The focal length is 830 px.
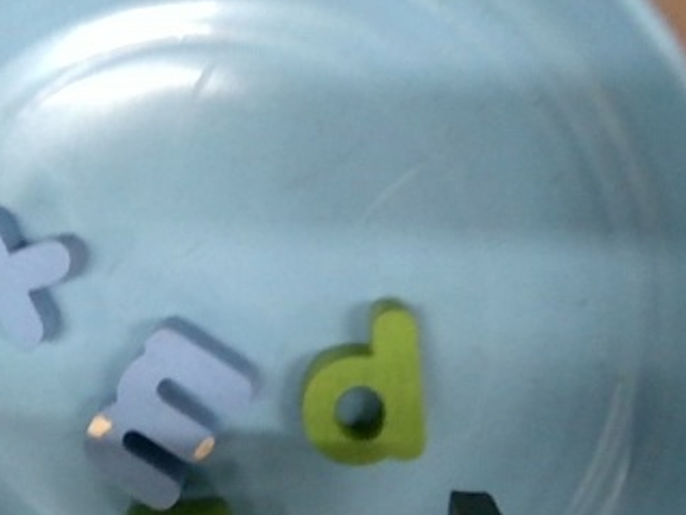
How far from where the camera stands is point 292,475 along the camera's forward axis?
0.596 ft

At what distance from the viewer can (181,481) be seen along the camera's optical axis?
176mm

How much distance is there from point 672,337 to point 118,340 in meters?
0.109

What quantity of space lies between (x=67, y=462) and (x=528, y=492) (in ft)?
0.325

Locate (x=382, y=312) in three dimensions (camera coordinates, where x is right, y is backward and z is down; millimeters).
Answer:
(7, -166, 11)

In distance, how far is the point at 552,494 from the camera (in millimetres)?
177

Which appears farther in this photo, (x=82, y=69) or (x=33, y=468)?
(x=33, y=468)

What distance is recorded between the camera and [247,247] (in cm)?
16.9

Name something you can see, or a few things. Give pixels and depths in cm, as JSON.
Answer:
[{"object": "plate", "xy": [590, 108], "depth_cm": 15.4}]

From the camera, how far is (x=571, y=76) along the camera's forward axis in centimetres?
15.2

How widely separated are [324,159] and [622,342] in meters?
0.068

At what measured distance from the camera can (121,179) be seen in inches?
6.51

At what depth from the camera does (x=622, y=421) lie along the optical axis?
17.0 cm

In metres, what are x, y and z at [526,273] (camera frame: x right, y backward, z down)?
(0.036, -0.170, 0.003)

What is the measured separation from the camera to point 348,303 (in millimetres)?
172

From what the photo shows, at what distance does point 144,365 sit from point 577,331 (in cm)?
8.7
